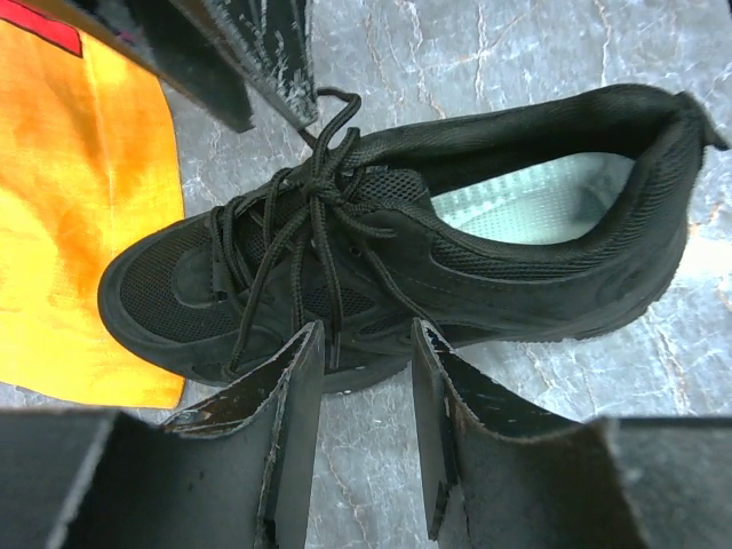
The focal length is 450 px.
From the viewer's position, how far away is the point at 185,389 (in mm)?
264

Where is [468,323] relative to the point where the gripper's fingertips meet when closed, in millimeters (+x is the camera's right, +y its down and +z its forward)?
(39, 0, 25)

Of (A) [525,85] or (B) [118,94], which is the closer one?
(A) [525,85]

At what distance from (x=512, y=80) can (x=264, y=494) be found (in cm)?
27.1

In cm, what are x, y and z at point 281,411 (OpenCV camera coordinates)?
(-1.6, 2.5, 8.1)

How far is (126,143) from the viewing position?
292 mm

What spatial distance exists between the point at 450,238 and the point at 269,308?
8.0cm

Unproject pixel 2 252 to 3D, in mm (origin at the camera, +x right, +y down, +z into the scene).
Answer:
(-217, -14, 261)

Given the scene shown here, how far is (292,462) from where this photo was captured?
8.5cm

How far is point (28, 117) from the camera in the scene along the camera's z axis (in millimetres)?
257

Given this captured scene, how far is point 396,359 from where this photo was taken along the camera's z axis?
0.674ft

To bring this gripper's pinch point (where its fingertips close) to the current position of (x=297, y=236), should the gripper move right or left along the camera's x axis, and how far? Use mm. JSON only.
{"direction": "left", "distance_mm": 26}

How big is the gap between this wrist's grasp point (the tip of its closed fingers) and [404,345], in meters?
0.04

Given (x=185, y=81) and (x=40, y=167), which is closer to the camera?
(x=185, y=81)

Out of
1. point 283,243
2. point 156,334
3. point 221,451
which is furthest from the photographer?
point 156,334

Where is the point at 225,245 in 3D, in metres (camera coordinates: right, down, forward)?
(-0.060, -0.013, 0.184)

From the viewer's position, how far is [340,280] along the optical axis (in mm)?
164

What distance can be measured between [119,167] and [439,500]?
0.29m

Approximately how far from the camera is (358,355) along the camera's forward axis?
0.20 meters

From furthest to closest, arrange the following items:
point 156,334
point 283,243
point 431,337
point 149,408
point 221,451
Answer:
point 149,408
point 156,334
point 283,243
point 431,337
point 221,451

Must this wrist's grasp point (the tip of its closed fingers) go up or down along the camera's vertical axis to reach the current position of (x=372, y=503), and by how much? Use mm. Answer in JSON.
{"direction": "down", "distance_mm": 99}

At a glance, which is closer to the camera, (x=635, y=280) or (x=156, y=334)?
(x=635, y=280)

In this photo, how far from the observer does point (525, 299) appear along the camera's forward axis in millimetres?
160

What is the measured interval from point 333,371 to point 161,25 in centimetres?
15.2

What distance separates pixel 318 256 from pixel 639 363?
0.17m

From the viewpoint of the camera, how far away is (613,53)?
0.26 m

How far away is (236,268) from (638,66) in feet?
0.82
